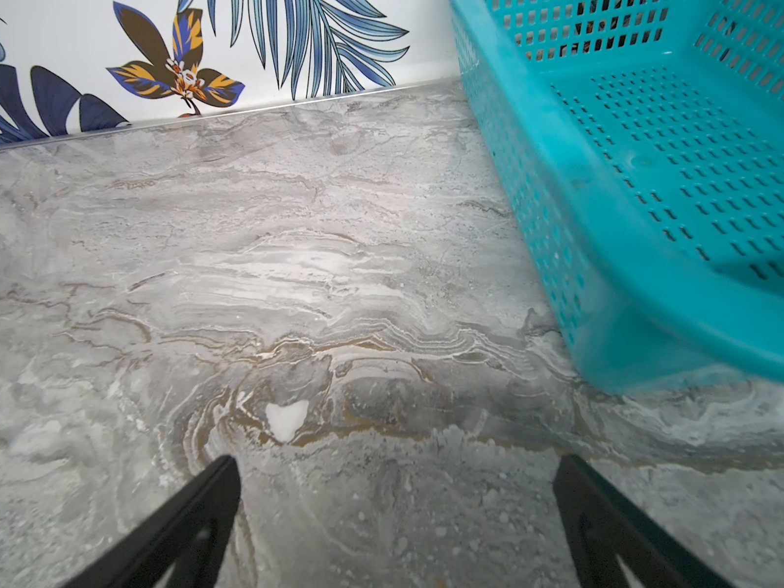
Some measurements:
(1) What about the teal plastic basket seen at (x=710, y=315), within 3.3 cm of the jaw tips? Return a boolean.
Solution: False
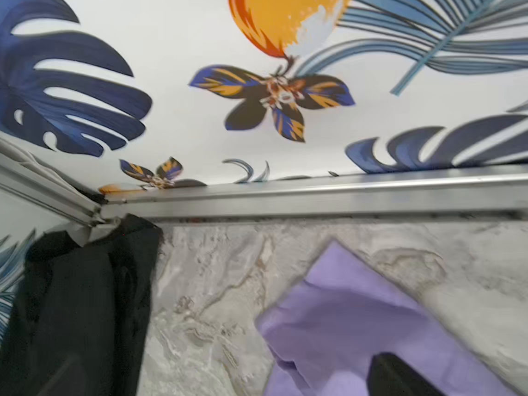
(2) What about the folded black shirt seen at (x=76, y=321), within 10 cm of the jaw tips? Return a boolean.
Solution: False
